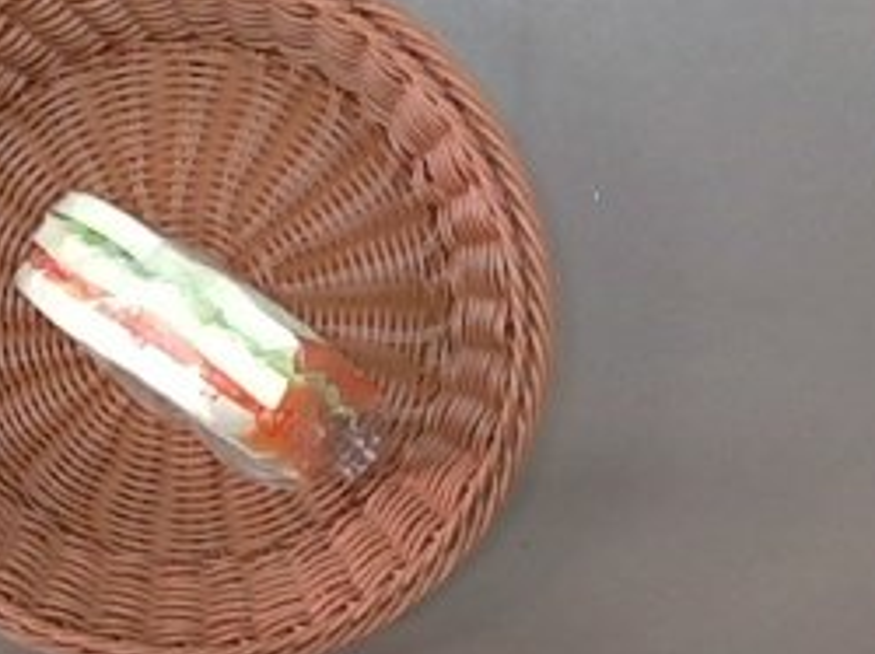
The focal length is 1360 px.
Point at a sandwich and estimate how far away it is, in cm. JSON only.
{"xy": [222, 358], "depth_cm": 46.9}
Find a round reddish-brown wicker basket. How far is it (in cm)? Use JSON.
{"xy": [208, 78], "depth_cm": 54.7}
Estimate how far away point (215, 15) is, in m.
0.527
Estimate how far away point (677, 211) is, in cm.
57.0
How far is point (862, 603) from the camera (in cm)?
60.6
